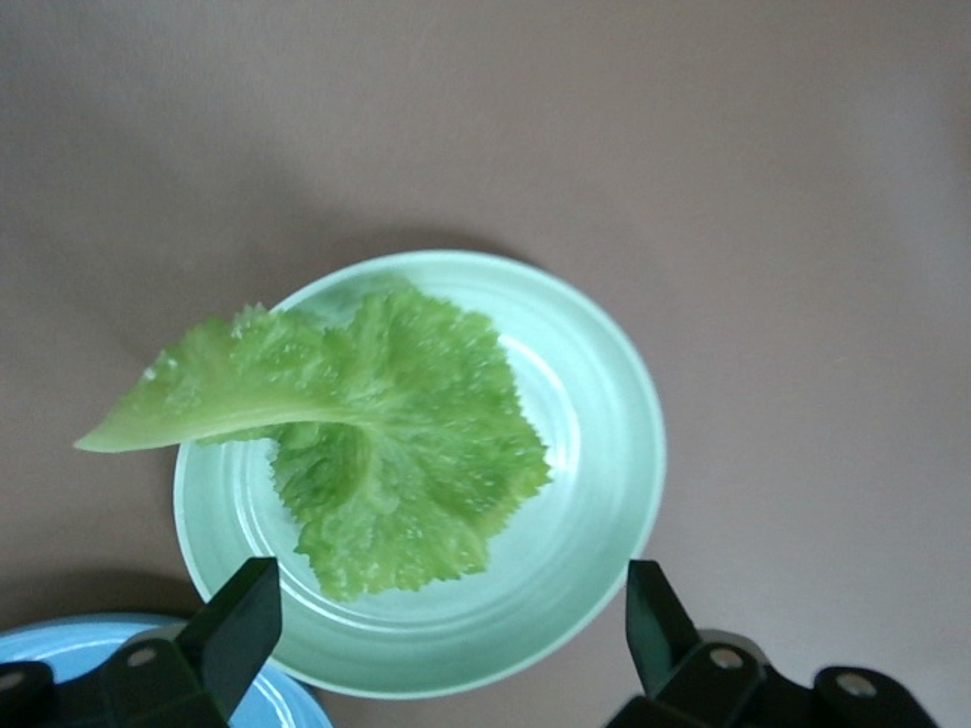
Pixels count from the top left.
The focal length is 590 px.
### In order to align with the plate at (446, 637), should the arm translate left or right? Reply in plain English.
To center on the plate at (446, 637), the arm must translate left.

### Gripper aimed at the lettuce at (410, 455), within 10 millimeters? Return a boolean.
False

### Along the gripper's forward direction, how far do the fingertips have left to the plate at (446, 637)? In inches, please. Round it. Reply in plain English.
The gripper's remaining advance to be level with the plate at (446, 637) is 4 inches.

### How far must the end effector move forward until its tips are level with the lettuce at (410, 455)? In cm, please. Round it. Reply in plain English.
The forward distance from the fingertips along the gripper's axis to the lettuce at (410, 455) is 7 centimeters.

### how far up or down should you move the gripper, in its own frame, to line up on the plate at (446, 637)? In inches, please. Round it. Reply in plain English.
The gripper's vertical error to the plate at (446, 637), expressed in its own frame, is 3 inches down.

